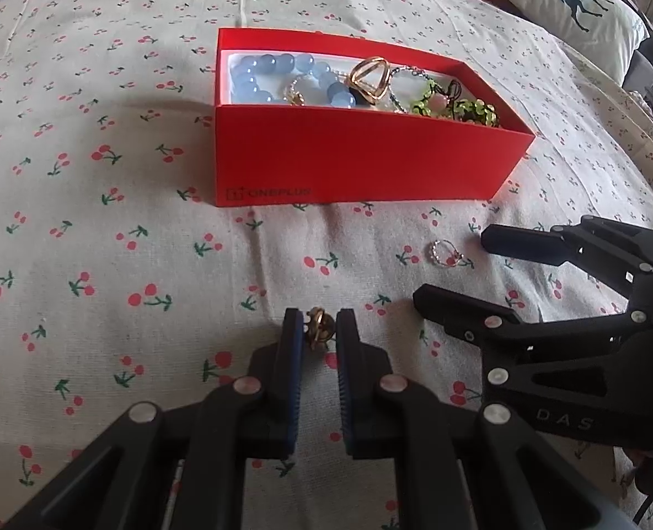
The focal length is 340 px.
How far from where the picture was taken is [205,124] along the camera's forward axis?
0.177m

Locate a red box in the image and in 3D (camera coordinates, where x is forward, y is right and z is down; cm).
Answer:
(359, 163), at (15.2, 1.6, -4.7)

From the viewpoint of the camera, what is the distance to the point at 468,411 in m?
0.075

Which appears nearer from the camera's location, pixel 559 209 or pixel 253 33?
pixel 253 33

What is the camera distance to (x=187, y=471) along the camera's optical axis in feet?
0.172

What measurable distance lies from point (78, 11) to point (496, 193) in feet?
1.487

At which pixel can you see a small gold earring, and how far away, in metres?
[317, 323], 0.128 metres

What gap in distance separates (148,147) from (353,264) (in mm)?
125

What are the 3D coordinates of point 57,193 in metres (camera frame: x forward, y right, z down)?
(0.130, -0.136, -0.033)

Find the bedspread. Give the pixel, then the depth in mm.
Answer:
(55, 246), 119 mm

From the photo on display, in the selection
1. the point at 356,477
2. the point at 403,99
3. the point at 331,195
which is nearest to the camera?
the point at 356,477

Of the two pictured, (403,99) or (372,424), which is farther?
(403,99)

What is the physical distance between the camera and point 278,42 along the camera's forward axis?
0.169 metres

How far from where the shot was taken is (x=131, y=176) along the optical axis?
0.145 metres

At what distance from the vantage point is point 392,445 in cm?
7.0

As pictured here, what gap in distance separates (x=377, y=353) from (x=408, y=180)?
106 millimetres

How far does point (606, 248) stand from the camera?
0.127 m

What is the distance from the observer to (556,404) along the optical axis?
0.081m

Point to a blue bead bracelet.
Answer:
(271,73)

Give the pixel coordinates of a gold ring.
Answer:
(372, 79)

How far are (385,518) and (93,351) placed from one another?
0.411ft

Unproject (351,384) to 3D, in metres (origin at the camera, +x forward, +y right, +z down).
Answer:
(0.084, 0.006, 0.031)
